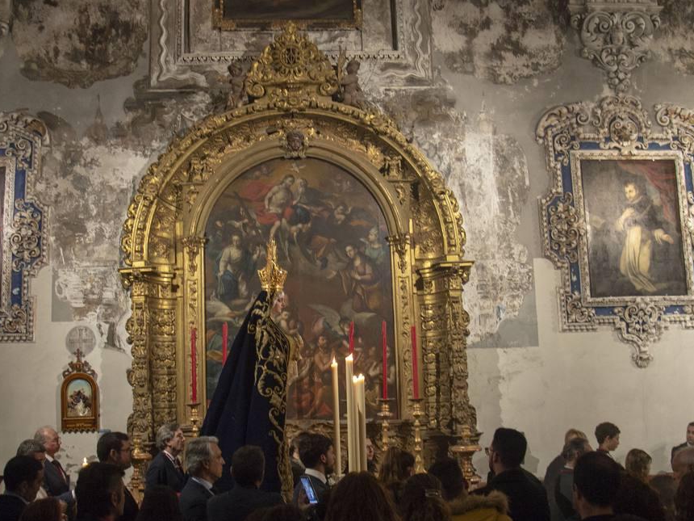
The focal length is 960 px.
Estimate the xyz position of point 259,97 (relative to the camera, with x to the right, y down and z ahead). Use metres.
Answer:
(-1.20, -2.24, 13.11)

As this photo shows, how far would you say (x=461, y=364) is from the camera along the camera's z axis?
41.4 ft

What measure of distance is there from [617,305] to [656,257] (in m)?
0.90

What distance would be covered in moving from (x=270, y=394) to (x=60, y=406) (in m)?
7.08

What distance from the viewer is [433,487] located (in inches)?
184

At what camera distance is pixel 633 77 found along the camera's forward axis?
1403 cm

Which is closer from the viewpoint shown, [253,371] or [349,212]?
[253,371]

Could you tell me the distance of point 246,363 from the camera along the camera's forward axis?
6296 millimetres

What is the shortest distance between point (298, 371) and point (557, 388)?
3.50m

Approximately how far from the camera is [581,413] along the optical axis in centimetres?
1300

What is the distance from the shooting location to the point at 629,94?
549 inches

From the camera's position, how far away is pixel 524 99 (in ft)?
45.3

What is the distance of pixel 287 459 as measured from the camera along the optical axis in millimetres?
6348

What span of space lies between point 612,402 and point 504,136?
3939 mm

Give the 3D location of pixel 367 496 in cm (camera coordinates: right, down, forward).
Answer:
(8, 97, 393)

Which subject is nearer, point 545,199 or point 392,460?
point 392,460

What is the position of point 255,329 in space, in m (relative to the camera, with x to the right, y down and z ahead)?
(-0.61, 0.46, 6.38)

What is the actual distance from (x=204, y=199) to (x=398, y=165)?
2.68 metres

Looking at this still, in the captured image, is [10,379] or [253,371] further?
[10,379]

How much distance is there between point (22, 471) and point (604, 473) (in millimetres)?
3372

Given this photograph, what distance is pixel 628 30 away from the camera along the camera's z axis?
14.0 m
